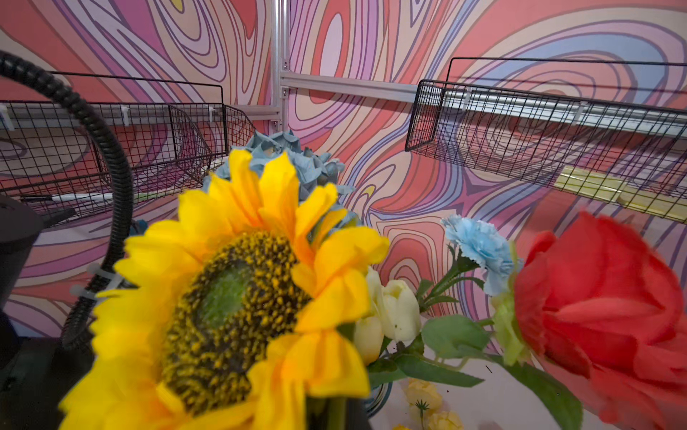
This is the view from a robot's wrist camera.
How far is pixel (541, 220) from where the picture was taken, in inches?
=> 17.5 in
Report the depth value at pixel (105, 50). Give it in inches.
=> 15.2 in
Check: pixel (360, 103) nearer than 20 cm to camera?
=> no
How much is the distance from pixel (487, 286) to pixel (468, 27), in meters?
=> 0.460 m
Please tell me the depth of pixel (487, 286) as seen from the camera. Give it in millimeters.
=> 168 mm
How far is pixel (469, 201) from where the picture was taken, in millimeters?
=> 506 mm
